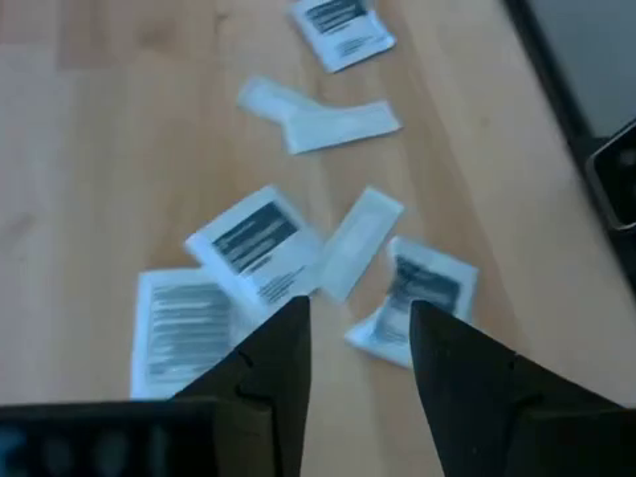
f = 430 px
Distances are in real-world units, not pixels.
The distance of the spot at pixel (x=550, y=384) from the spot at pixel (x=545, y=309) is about 15.6 centimeters.
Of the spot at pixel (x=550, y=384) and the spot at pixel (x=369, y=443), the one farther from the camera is the spot at pixel (x=369, y=443).
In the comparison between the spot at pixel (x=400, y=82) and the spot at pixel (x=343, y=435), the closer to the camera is the spot at pixel (x=343, y=435).
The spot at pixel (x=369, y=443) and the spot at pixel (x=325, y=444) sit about 1.8 centimeters from each other.
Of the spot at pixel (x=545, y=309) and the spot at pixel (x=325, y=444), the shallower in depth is the spot at pixel (x=325, y=444).
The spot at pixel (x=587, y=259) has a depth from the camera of 21.2 centimeters.
